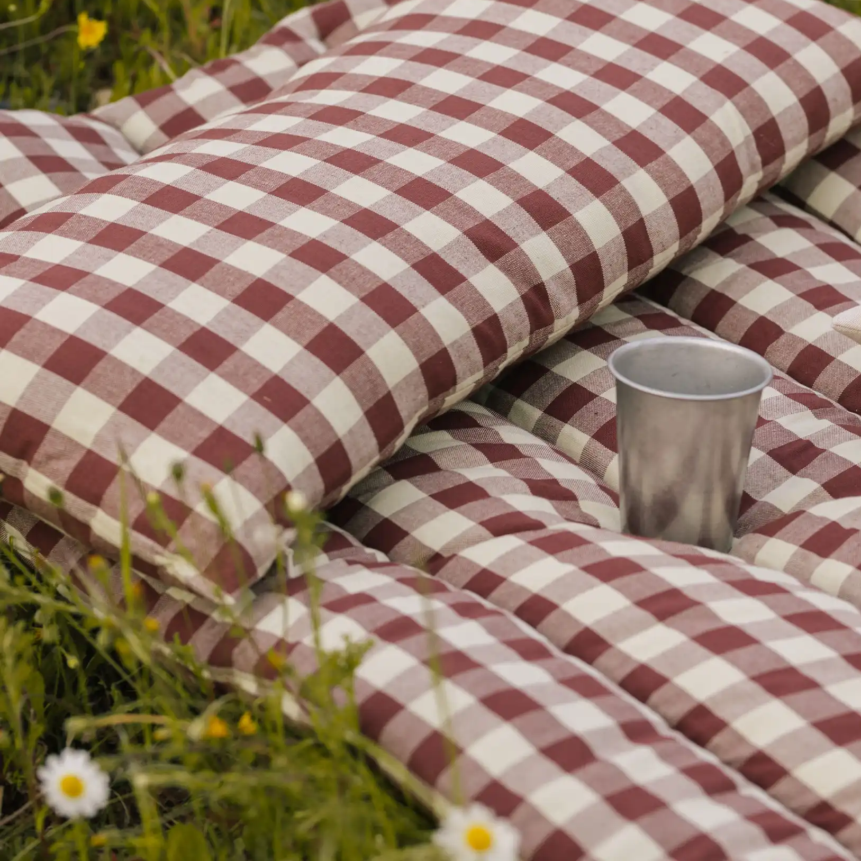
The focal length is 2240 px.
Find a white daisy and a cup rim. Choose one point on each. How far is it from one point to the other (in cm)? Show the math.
White daisy: at (73, 784), depth ~ 104.8 cm
Cup rim: at (697, 343), depth ~ 125.2 cm
Offset across the image ~ 37.0 cm
Depth offset = 125.2 - 104.8 = 20.4 cm
Total distance = sqrt(offset across the image**2 + depth offset**2) = sqrt(37.0**2 + 20.4**2) = 42.3 cm
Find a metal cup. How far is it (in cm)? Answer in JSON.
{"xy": [686, 435], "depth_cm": 121.0}
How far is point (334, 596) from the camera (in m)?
1.197
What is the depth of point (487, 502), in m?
1.276
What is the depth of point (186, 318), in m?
1.238
